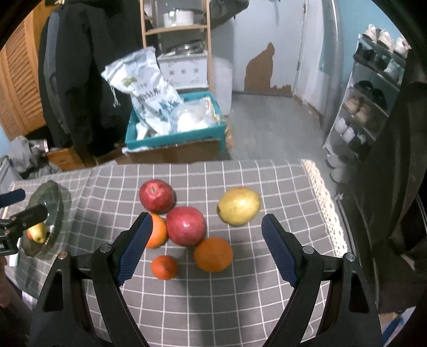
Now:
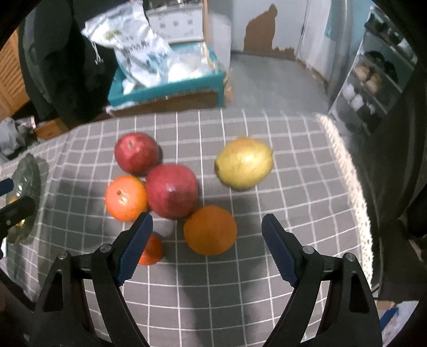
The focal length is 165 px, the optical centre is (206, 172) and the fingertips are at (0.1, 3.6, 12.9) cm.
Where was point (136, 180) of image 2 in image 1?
[157, 217]
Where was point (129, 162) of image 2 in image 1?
[153, 203]
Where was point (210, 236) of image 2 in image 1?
[213, 257]
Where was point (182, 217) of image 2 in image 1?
[193, 245]
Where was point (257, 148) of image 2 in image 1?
[248, 195]
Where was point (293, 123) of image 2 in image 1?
[281, 170]
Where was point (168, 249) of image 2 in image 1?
[181, 269]
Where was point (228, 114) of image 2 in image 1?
[228, 165]
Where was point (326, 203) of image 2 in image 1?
[306, 233]
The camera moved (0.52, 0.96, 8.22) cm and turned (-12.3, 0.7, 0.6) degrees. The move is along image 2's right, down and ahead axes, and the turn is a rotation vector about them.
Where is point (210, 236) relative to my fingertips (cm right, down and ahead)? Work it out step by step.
Same point in image 1: (213, 257)
Lens distortion: too large to triangulate
Depth ≈ 17.0 cm
Right of the camera ≈ 0.4 cm
Down from the camera ≈ 7.0 cm
From the fingertips = (right, down, depth) - fingertips = (0.4, 7.0, 17.0) - (0.1, 3.6, 12.9) = (0.3, 3.4, 4.1) cm
Would closing now pinch that exact spot? no
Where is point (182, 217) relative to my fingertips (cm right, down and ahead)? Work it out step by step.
Same point in image 1: (193, 245)
Lens distortion: too large to triangulate
Depth ≈ 19.0 cm
Right of the camera ≈ -2.9 cm
Down from the camera ≈ 5.3 cm
From the fingertips = (right, down, depth) - fingertips = (-2.9, 5.3, 19.0) - (0.1, 3.6, 12.9) = (-3.0, 1.7, 6.1) cm
Would closing now pinch that exact spot? no
